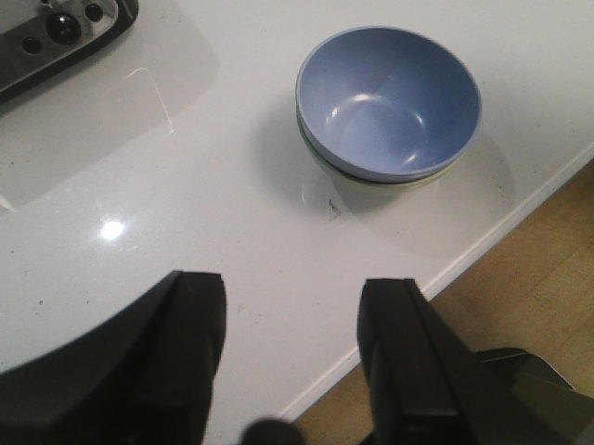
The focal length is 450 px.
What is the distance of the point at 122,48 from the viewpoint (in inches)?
17.50

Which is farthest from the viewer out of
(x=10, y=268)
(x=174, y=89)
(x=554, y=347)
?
(x=554, y=347)

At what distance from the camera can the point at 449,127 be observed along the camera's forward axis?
34.3cm

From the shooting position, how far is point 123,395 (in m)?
0.07

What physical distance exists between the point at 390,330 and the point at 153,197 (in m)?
0.32

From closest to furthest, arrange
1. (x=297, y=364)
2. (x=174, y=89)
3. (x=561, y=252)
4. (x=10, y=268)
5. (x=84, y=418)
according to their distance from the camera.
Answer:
(x=84, y=418), (x=297, y=364), (x=10, y=268), (x=174, y=89), (x=561, y=252)

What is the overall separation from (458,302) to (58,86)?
3.218 feet

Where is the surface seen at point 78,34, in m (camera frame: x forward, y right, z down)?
(0.401, -0.192, -0.146)

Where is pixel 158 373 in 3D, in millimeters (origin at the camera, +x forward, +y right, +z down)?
(81, -25, 30)

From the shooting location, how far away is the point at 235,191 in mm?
376

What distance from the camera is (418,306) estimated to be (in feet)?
0.33

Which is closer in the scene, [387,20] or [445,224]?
[445,224]

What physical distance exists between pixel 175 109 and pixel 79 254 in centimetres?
14.9

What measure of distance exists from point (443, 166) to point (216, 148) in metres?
0.19

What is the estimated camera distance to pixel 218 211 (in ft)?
1.21

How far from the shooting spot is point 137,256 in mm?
356

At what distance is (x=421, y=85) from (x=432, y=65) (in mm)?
18

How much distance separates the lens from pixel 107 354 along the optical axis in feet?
0.25

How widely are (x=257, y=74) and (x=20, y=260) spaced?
0.826 feet

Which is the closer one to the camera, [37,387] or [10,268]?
[37,387]

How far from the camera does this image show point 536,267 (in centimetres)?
113.9

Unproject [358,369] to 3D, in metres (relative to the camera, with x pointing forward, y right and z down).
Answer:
(0.315, 0.042, 0.116)

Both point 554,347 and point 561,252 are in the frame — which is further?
point 561,252
